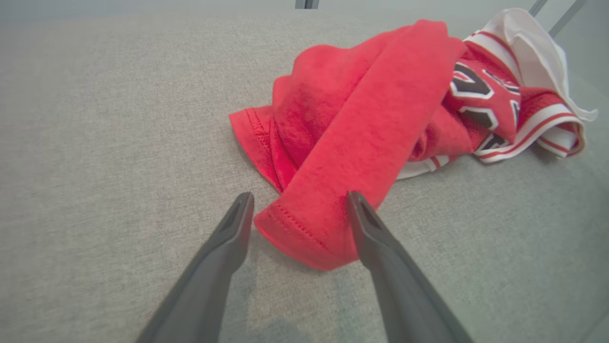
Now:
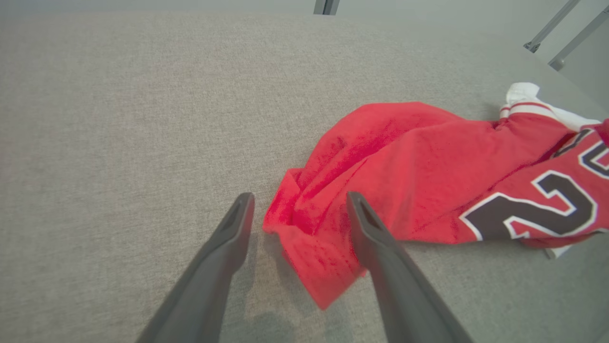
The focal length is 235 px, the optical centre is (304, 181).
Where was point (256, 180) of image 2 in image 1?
[222, 166]
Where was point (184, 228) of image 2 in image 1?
[143, 217]
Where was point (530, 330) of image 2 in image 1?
[529, 308]
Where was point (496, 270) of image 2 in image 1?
[487, 245]
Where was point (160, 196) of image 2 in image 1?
[119, 186]
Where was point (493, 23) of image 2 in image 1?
[477, 11]
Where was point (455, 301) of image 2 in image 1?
[442, 280]
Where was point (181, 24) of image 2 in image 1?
[151, 23]
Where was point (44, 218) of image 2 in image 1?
[0, 214]
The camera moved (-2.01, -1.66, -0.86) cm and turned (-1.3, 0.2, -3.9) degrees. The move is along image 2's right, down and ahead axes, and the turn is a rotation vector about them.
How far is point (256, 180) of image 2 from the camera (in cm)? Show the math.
In image 1: (222, 166)
Lens distortion: small
Corrected for the turn = (222, 166) rotated by (1.3, -0.2, 3.9) degrees = (222, 155)
Shift in x = 222 - 256 = -34 px
Pixels from centre = 222 - 304 = -82 px
Depth = (focal length * move right - pixels from centre * move ahead) / shift = (235 * (-2.01) - (-82) * (-0.86)) / (-34) = (-472.35 - 70.52) / (-34) = -542.87 / (-34) = 16.0 cm
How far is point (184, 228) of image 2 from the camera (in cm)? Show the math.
In image 1: (143, 217)
Lens distortion: small
Corrected for the turn = (143, 217) rotated by (1.3, -0.2, 3.9) degrees = (140, 201)
Shift in x = 140 - 184 = -44 px
Pixels from centre = 140 - 304 = -164 px
Depth = (focal length * move right - pixels from centre * move ahead) / shift = (235 * (-2.01) - (-164) * (-0.86)) / (-44) = (-472.35 - 141.04) / (-44) = -613.39 / (-44) = 13.9 cm
